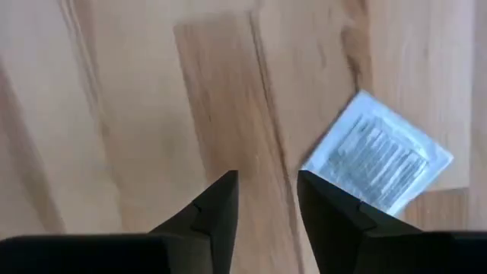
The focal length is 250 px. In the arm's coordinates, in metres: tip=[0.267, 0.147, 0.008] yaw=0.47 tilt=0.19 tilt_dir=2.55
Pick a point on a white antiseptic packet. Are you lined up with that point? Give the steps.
White antiseptic packet: pixel (376, 157)
Spot straight below the gripper: (271, 165)
Offset right in the image ≈ 0.053 m
Offset up in the image ≈ 0.005 m
Image right, in the arm's axes = (cos(yaw), sin(yaw)) = (cos(0.47), sin(0.47)) = (0.892, 0.453)
Image up, in the arm's axes = (-sin(yaw), cos(yaw)) = (-0.453, 0.892)
Move = offset right × image right + offset up × image up = 0.053 × (0.892, 0.453) + 0.005 × (-0.453, 0.892) = (0.045, 0.028) m
Target = tip + move = (0.267, 0.147) + (0.045, 0.028) = (0.312, 0.175) m
Distance to move = √(0.045² + 0.028²) = 0.053 m
Lined up (within 0.02 m)? 0.053 ≥ 0.02, so no
